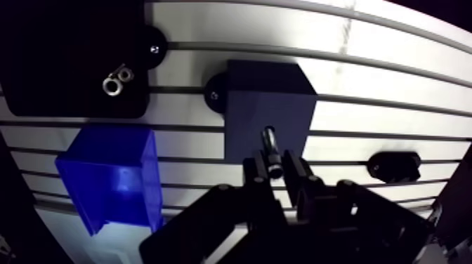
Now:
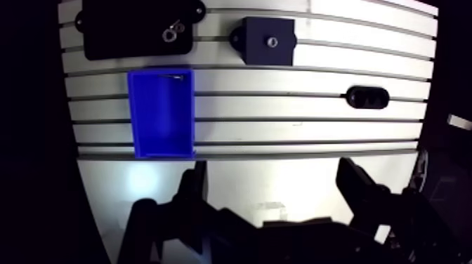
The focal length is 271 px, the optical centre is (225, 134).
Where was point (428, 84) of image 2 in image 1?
[468, 143]
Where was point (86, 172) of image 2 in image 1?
[48, 220]
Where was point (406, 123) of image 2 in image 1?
[429, 183]
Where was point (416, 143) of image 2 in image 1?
[433, 200]
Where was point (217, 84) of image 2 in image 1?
[189, 150]
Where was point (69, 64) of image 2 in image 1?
[0, 111]
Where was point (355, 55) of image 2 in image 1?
[395, 115]
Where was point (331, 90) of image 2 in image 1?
[350, 158]
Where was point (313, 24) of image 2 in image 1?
[346, 71]
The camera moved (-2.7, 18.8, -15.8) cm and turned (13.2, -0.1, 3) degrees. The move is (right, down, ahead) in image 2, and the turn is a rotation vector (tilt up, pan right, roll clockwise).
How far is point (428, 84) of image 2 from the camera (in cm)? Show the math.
Same point in image 1: (468, 143)
Lens distortion: too large to triangulate
Depth ≈ 48.6 cm
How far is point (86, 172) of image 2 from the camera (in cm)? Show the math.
Same point in image 1: (48, 220)
Lens distortion: too large to triangulate
Depth ≈ 52.3 cm
